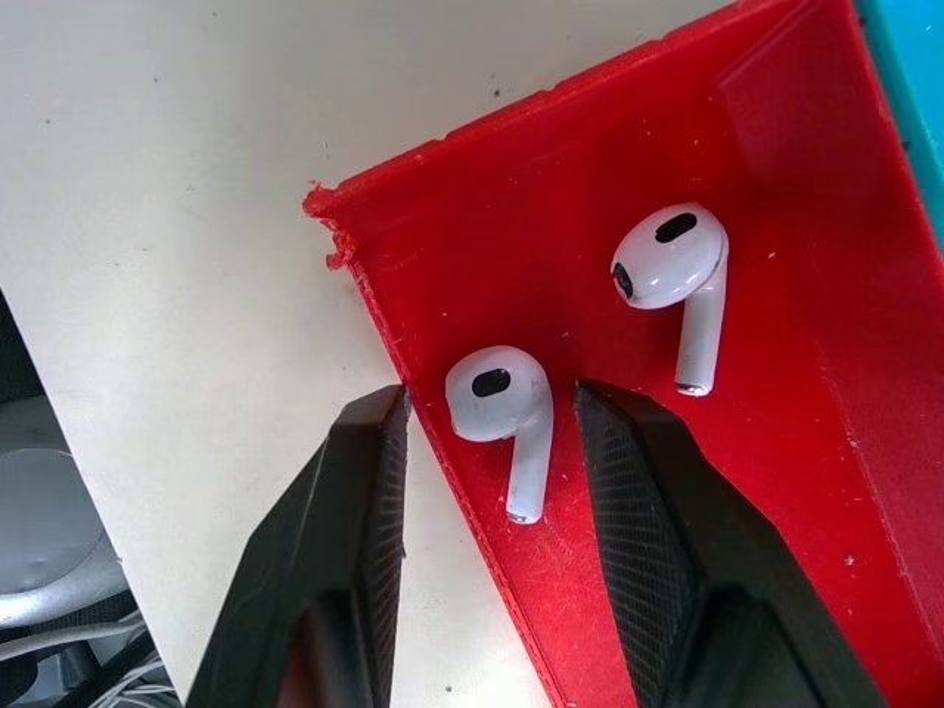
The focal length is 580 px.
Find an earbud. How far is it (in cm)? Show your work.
Position in the image: (499, 398)
Edges: (486, 348), (530, 522)
Size in the image = √((530 − 486)² + (522 − 348)²) = 179 px
Real size ≈ 3.3 cm
Distance from the camera = focal length × real size / size in the image = 580 × 3.3 / 179 = 10.7 cm
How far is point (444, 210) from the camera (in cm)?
10.9
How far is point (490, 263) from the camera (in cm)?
11.0
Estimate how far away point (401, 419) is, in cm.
9.4
